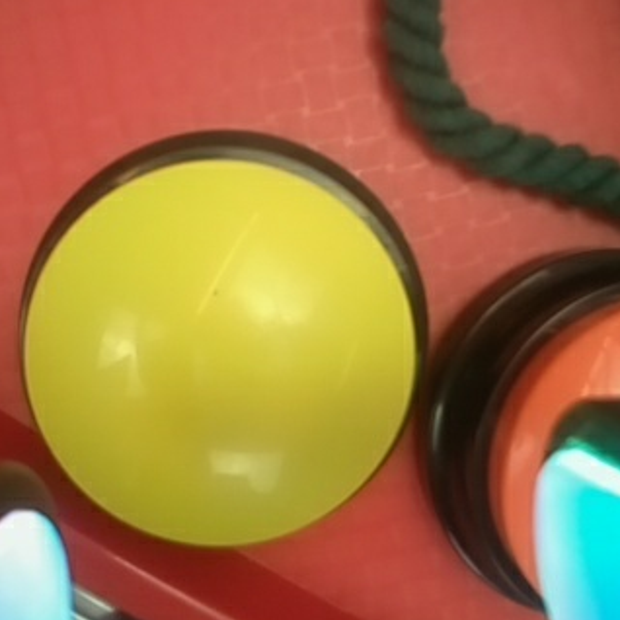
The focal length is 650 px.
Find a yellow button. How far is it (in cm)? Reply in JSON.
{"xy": [221, 332], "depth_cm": 11.1}
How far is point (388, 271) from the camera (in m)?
0.114
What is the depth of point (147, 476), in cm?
11.3
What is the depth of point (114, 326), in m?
0.111
